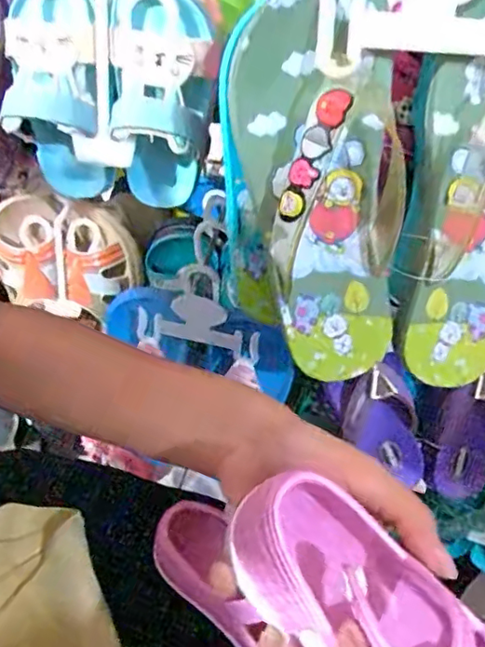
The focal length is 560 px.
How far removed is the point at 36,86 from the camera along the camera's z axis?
1.140 feet

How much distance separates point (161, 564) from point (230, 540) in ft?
0.462

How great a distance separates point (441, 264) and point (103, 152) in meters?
0.223

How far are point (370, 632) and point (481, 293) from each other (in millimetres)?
206

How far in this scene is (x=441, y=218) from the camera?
1.038 ft

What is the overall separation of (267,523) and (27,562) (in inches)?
8.86

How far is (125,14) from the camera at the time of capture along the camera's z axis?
0.339 meters

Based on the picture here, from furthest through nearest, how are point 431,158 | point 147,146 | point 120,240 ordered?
point 120,240 > point 147,146 > point 431,158

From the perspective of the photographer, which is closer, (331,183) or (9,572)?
(331,183)

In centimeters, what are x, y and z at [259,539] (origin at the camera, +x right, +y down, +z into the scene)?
(0.7, 8.3, 21.5)

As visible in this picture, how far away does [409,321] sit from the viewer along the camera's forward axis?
1.073ft

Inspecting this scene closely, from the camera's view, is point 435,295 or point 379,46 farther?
point 435,295

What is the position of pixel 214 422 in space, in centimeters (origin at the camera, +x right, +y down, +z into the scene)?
(-1.5, 5.2, 29.6)

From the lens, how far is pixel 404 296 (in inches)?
12.74

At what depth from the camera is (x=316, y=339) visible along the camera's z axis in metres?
0.326

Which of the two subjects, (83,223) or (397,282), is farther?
(83,223)

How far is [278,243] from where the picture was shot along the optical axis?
308 millimetres

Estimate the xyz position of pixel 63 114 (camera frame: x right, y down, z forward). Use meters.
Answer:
(-0.110, -0.128, 0.351)

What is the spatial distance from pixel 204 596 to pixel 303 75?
297 millimetres

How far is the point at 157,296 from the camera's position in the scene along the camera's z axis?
51.2 cm

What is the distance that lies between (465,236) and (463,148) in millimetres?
48

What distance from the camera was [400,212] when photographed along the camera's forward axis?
313 millimetres

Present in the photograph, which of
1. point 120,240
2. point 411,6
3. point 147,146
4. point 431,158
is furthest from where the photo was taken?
point 120,240
